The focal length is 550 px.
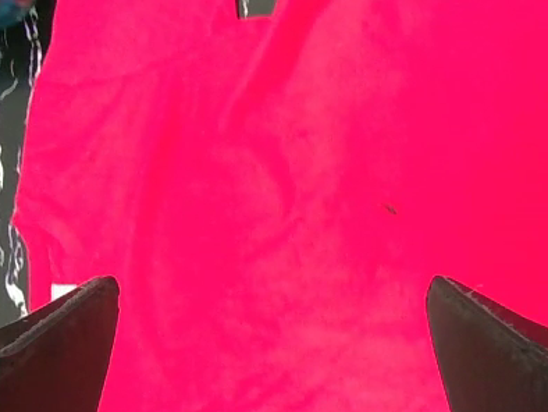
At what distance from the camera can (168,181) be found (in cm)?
45.9

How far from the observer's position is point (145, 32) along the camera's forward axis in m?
0.48

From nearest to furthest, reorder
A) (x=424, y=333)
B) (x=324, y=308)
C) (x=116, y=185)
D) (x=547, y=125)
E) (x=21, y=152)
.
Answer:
(x=547, y=125), (x=424, y=333), (x=324, y=308), (x=116, y=185), (x=21, y=152)

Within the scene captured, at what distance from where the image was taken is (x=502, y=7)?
1.154 feet

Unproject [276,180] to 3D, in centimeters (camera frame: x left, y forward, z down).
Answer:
(-0.2, 41.5, -1.9)

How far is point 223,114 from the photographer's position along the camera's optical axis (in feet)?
1.43

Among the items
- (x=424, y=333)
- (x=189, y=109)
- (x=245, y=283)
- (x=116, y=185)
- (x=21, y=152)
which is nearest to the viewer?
(x=424, y=333)

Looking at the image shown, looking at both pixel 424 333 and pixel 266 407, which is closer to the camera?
pixel 424 333

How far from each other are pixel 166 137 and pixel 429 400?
0.29 metres

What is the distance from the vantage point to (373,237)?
380 millimetres

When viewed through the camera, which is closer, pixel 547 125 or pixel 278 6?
pixel 547 125

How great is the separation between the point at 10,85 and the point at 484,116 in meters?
0.46

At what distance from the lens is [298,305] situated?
401mm

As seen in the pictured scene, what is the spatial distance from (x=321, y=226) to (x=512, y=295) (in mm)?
136

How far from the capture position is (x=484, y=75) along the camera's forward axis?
35.4 cm

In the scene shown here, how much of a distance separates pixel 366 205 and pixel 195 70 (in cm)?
18.4

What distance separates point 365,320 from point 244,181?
141mm

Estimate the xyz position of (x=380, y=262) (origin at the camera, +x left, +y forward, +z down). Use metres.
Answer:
(-0.074, 0.377, 0.039)

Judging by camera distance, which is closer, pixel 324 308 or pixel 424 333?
pixel 424 333

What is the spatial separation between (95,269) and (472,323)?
1.398 ft

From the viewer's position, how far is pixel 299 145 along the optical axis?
0.41 m

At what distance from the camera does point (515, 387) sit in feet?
0.31

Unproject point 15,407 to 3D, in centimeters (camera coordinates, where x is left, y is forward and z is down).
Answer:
(4.4, 9.2, 3.4)
